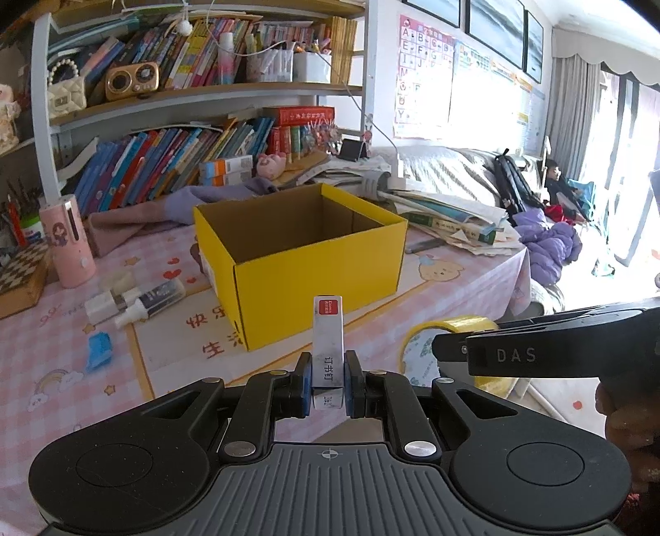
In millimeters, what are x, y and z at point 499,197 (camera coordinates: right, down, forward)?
(1036, -536, 1651)

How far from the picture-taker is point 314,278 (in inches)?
13.94

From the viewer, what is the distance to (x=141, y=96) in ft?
1.686

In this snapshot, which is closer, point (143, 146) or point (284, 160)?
point (143, 146)

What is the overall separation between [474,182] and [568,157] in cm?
237.3

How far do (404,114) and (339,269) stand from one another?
1372 millimetres

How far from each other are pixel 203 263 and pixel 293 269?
23.0cm

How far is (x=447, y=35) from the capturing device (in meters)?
1.254

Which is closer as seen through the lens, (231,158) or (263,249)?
(263,249)

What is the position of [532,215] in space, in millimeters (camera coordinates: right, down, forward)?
(1180, -406, 1502)

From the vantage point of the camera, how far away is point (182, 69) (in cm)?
59.5

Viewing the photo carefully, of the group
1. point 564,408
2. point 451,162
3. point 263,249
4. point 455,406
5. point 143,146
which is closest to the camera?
point 455,406

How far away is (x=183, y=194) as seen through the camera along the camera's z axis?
66.2 cm

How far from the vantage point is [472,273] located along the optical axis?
1.743 ft

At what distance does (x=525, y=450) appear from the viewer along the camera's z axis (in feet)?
0.168

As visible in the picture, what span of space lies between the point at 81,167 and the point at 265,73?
54.7 centimetres

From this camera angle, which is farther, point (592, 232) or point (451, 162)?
point (592, 232)

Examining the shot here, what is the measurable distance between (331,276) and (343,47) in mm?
879

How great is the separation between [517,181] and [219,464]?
7.110 feet

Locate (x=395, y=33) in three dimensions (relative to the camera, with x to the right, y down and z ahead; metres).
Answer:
(0.308, -1.211, 1.098)

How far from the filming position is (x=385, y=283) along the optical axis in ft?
1.445

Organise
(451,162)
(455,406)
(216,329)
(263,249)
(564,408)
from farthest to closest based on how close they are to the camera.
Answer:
(451,162)
(564,408)
(263,249)
(216,329)
(455,406)

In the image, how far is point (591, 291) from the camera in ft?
6.118
